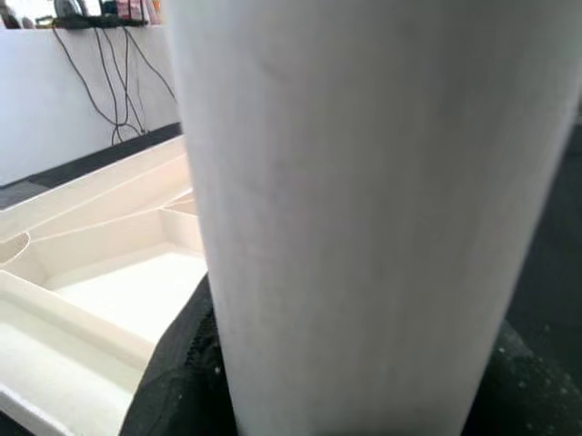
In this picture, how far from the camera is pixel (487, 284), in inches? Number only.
2.1
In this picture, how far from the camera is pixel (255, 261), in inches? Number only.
2.1
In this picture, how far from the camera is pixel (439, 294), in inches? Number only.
2.0
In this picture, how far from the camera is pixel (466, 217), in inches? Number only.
1.8
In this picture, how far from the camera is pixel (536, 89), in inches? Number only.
1.7
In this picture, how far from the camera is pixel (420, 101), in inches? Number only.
1.6
